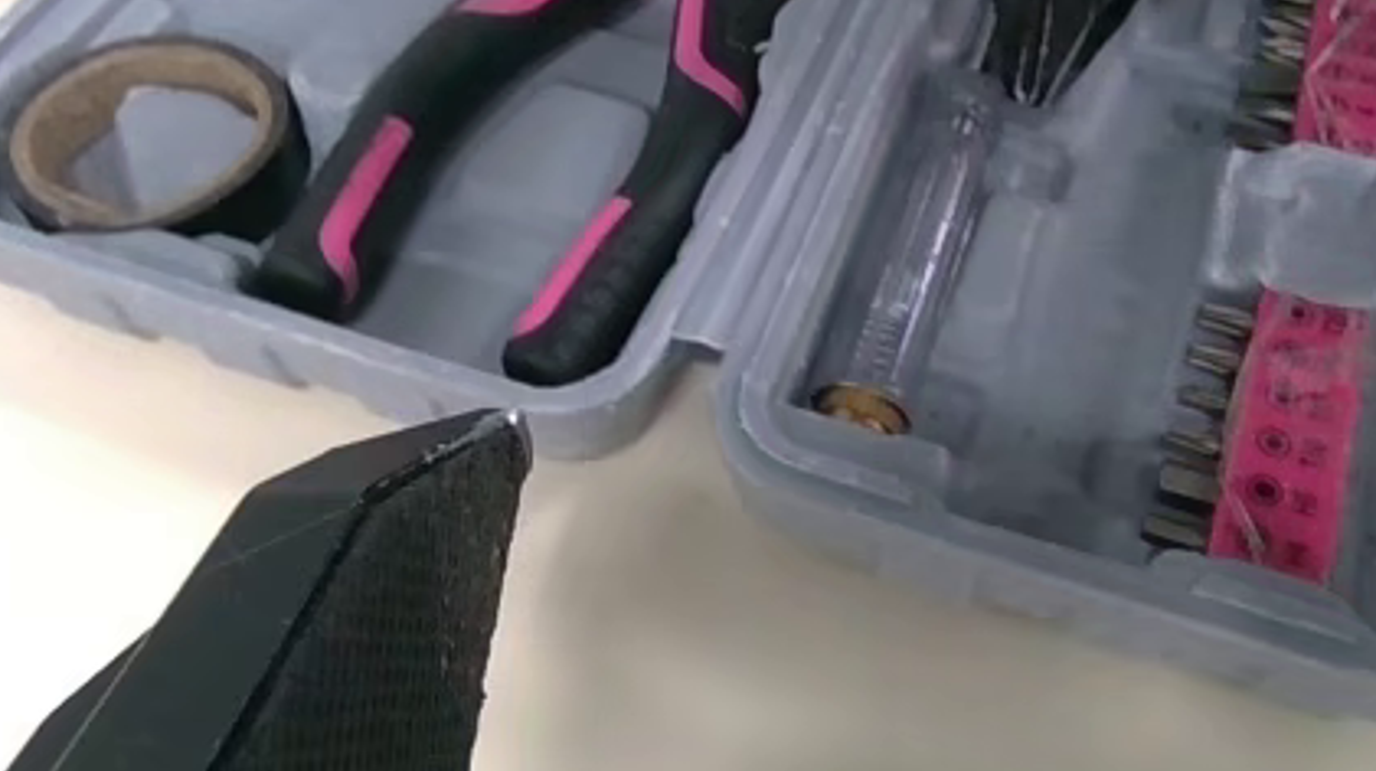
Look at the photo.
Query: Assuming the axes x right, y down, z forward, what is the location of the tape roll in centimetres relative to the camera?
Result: -12.1, -4.0, 19.8
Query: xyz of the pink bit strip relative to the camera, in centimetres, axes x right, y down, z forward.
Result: -7.1, -2.8, 18.9
